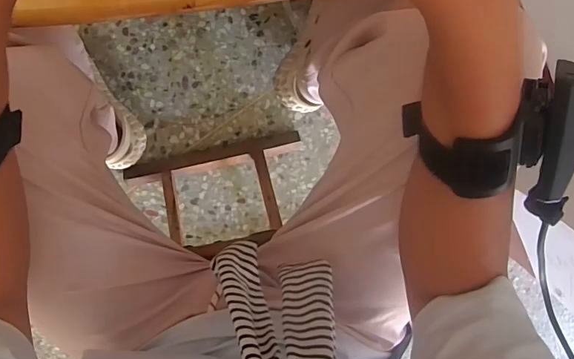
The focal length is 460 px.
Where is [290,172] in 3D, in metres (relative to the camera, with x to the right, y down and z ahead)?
(0.006, -0.013, 0.859)

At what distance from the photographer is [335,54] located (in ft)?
1.230

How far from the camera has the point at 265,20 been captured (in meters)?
0.749

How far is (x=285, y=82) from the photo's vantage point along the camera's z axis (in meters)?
0.703

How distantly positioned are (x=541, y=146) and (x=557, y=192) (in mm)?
31

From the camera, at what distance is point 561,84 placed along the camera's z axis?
190mm

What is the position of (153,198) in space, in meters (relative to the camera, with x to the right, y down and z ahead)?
(-0.246, 0.039, 0.829)

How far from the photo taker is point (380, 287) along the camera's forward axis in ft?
1.251

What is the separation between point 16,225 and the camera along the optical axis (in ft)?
0.785

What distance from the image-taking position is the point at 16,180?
0.231m

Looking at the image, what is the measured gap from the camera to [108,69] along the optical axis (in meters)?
0.733

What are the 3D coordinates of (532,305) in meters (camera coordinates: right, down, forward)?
(0.754, 0.417, 1.218)

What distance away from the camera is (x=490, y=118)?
0.194m
